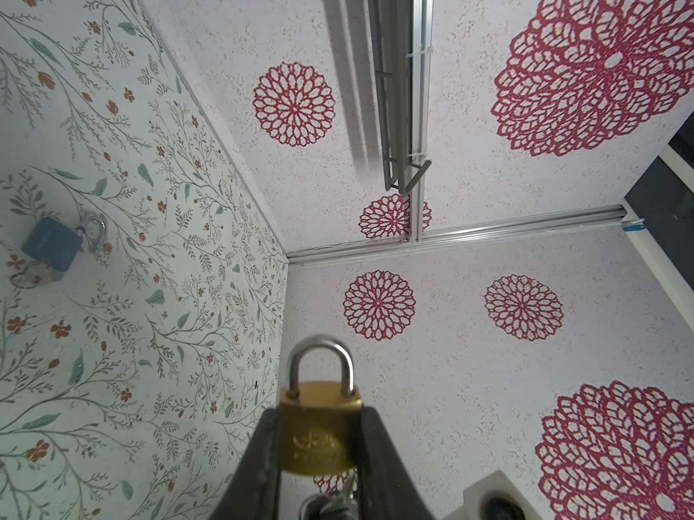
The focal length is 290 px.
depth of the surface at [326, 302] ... 89.3 cm
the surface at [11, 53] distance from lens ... 23.6 cm
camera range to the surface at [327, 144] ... 66.8 cm
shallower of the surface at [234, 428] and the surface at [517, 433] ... the surface at [234, 428]
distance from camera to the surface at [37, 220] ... 24.5 cm
